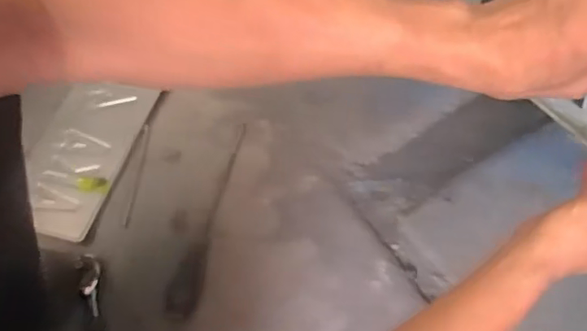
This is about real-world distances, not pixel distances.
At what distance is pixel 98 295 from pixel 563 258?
566mm

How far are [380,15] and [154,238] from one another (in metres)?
0.504

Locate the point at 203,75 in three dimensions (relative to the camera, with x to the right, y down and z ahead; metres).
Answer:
(-0.051, -0.053, 0.339)

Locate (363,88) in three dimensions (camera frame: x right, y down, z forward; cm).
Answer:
(11.6, -12.3, 85.8)

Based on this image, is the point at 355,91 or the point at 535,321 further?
the point at 355,91

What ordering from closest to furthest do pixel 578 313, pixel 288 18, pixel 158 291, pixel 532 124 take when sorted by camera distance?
pixel 288 18 → pixel 578 313 → pixel 158 291 → pixel 532 124

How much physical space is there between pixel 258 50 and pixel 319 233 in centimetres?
43.9

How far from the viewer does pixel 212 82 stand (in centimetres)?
34.7

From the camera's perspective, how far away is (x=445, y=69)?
33.0 cm

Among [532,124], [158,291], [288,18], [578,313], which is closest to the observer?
[288,18]

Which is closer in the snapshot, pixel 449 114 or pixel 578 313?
pixel 578 313

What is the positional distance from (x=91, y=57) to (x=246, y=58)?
0.084 meters

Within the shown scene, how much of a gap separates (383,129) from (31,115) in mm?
513

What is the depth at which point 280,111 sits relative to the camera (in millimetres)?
837

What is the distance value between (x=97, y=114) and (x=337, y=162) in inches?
13.94

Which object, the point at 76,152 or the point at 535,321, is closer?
the point at 535,321

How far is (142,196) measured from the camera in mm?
765

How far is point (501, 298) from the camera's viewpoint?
0.339 meters

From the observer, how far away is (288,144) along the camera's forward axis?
811 mm

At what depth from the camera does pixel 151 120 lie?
2.713 ft

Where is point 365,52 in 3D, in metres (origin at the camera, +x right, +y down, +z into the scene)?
(0.046, -0.069, 0.332)

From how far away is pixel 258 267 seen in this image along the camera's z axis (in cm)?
70.5

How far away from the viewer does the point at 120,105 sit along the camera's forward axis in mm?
847
